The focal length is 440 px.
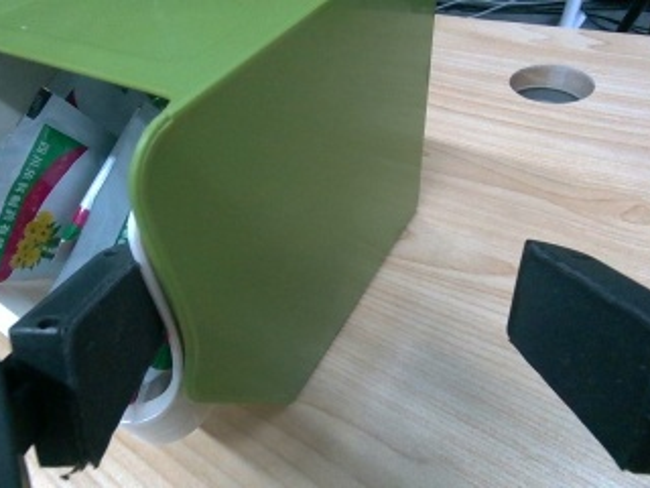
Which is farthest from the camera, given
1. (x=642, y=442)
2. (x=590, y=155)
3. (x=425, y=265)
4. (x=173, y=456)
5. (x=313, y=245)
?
(x=590, y=155)

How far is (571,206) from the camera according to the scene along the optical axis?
0.737 ft

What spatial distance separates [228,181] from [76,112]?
0.330 feet

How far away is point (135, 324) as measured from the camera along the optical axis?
7.7 cm

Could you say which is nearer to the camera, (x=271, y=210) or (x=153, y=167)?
(x=153, y=167)

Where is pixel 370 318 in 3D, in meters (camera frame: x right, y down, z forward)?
(0.019, 0.032, 0.191)

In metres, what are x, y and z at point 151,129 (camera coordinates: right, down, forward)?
(-0.028, -0.018, 0.069)

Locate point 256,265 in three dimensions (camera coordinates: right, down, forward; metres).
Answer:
(-0.017, 0.005, 0.110)

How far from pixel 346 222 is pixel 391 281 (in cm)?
6.1

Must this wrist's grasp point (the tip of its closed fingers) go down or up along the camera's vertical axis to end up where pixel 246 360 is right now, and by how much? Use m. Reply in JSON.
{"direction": "down", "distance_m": 0.026}

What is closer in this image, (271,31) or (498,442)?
(271,31)

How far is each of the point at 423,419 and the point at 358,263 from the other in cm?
6.2

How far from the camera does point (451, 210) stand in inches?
9.04

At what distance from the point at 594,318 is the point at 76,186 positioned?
16.2cm

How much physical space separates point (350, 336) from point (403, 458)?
1.99 inches

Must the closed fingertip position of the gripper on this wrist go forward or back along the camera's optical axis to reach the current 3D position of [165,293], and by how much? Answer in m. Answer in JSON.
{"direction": "back", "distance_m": 0.034}

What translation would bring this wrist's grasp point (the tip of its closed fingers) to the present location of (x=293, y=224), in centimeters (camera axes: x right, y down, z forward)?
(-0.9, -1.2, 0.7)

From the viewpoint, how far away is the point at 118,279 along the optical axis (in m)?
0.071

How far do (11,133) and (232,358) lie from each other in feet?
0.415

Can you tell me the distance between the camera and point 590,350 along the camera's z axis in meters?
0.078

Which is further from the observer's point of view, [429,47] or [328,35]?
[429,47]

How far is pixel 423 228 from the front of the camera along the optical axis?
22.3 cm

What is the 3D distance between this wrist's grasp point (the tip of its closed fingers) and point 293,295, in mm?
26

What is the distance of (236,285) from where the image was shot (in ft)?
0.344

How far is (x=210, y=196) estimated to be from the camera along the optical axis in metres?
0.085

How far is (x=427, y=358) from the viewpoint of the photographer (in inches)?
6.97

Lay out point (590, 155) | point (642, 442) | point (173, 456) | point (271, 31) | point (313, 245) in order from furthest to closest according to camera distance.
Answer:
point (590, 155)
point (173, 456)
point (313, 245)
point (271, 31)
point (642, 442)
